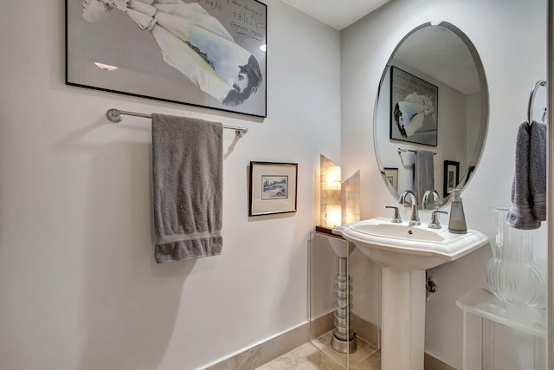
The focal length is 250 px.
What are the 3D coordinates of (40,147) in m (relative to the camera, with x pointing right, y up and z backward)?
(-0.91, 0.14, -0.98)

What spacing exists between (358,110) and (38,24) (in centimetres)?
172

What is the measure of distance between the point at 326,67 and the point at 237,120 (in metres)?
0.88

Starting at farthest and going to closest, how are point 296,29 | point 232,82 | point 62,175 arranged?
point 296,29 > point 232,82 > point 62,175

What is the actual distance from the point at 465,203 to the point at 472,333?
609 millimetres

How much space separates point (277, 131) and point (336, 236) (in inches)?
30.7

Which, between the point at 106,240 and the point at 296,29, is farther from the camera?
the point at 296,29

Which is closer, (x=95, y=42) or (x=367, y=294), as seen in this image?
(x=95, y=42)

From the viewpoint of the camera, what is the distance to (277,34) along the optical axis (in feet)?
5.23

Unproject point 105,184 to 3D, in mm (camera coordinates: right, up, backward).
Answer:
(-745, 4, -1095)

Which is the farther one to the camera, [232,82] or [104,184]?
[232,82]

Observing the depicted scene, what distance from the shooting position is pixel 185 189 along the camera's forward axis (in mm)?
1184

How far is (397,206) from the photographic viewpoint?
1590 mm

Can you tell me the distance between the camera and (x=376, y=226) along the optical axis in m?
1.47

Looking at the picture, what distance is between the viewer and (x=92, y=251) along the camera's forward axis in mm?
1073

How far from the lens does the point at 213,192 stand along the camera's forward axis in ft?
4.18

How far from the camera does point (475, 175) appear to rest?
49.9 inches

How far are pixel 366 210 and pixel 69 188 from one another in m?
1.65

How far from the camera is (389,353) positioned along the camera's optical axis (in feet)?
4.40

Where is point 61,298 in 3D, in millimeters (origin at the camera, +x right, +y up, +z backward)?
(-870, -457, -1018)

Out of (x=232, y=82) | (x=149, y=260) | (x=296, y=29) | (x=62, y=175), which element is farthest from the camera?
(x=296, y=29)

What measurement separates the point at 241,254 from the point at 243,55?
1.14 metres

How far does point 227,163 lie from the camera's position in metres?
1.41
